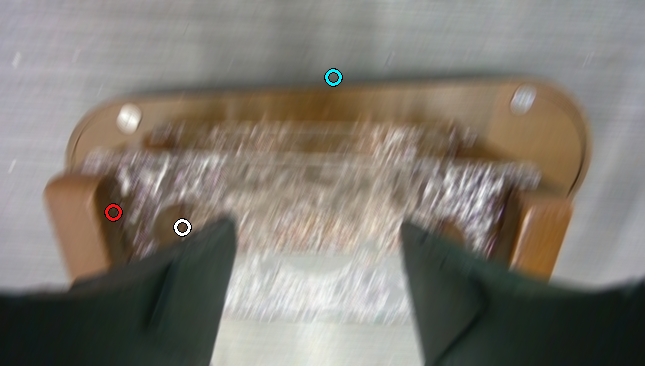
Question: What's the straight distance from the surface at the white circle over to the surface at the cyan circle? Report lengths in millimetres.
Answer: The distance from the surface at the white circle to the surface at the cyan circle is 121 mm.

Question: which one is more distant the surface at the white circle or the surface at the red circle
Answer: As for the surface at the white circle and the surface at the red circle, the farther away is the surface at the white circle.

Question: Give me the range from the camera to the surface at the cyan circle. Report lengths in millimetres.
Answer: In camera coordinates, the surface at the cyan circle has a depth of 200 mm.

